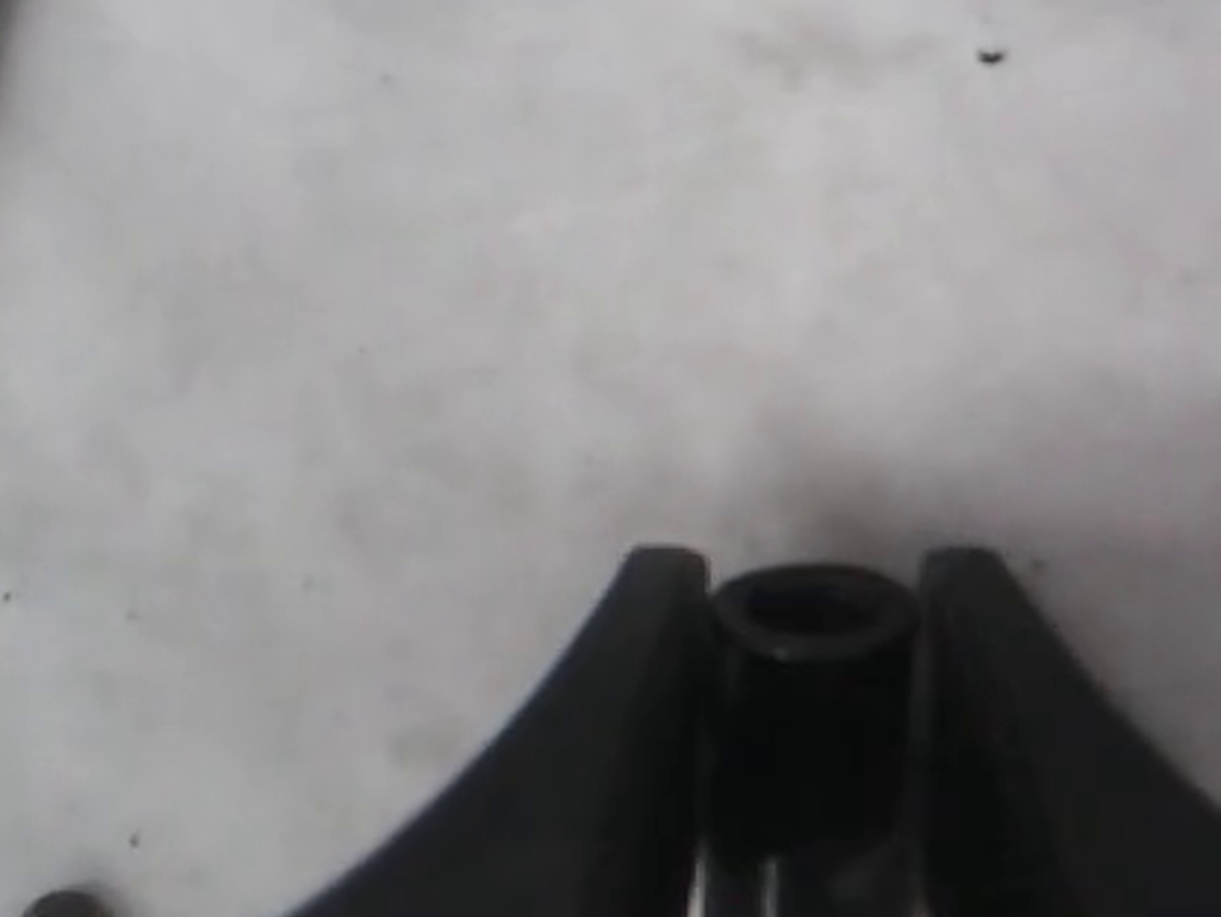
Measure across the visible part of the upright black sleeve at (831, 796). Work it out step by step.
True size ≈ 1.6 cm
Edge pixels: (706, 795), (916, 797)
Apparent size = sqrt((916 - 706)^2 + (797 - 795)^2) = 210 px
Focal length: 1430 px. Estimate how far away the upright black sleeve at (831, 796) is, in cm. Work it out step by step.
Distance from the camera = focal length * true size / apparent size = 1430 * 1.6 / 210 = 10.9 cm
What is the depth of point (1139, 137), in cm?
11.2
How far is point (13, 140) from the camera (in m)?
0.155
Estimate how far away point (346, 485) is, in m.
0.145
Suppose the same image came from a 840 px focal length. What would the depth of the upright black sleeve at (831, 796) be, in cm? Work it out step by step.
Distance from the camera = focal length * true size / apparent size = 840 * 1.6 / 210 = 6.4 cm
